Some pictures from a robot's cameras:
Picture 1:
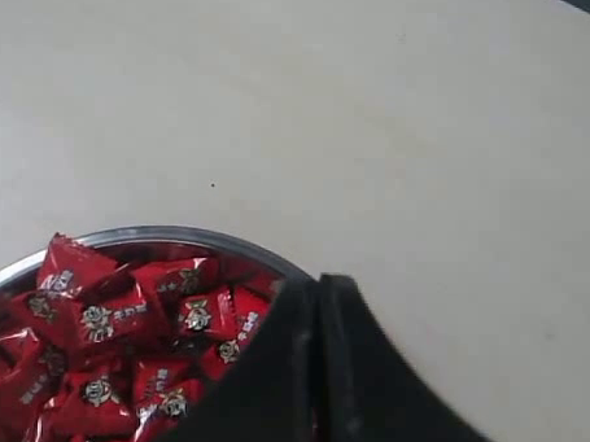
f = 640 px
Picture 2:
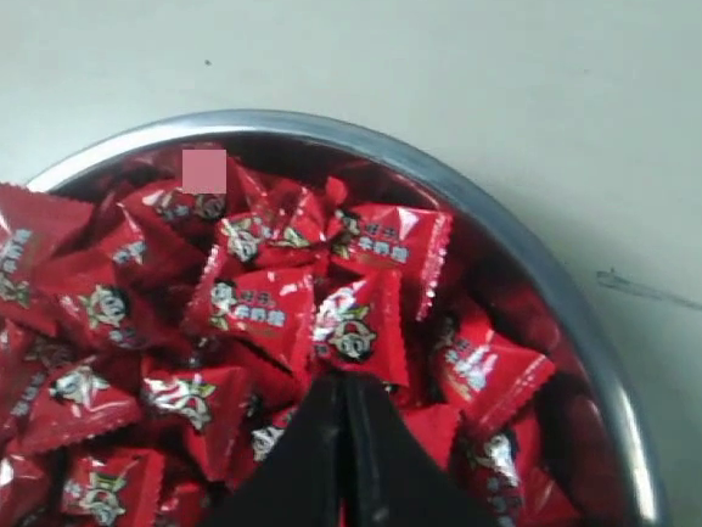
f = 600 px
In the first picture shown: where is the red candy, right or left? left
